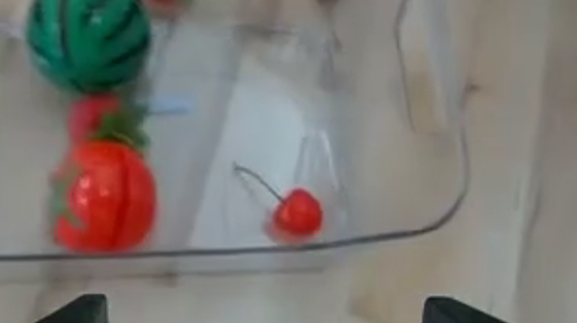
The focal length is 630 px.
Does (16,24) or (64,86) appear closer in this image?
(64,86)

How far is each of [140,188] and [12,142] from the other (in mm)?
95

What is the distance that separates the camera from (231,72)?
0.36 metres

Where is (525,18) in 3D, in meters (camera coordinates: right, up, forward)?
(0.147, 0.089, 0.424)

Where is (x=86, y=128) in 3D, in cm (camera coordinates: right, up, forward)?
(-10.1, 1.7, 30.4)

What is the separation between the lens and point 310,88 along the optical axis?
372 mm

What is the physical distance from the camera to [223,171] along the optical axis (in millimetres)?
342

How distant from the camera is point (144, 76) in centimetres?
35.2

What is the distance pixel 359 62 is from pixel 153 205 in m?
0.16

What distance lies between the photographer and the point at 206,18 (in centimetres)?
37.4

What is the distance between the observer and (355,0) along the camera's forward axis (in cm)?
40.1

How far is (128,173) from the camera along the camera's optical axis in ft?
0.91

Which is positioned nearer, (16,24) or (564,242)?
(16,24)

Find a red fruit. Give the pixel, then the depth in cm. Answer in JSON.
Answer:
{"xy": [103, 198], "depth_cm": 26.7}

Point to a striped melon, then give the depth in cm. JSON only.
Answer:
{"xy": [88, 31], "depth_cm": 29.0}

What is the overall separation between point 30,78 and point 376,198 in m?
0.20

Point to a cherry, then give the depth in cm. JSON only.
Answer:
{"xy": [301, 215], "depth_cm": 32.0}

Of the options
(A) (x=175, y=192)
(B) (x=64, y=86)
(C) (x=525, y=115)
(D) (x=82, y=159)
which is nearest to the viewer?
(D) (x=82, y=159)

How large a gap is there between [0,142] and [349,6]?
8.69 inches

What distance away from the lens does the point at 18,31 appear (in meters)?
0.34
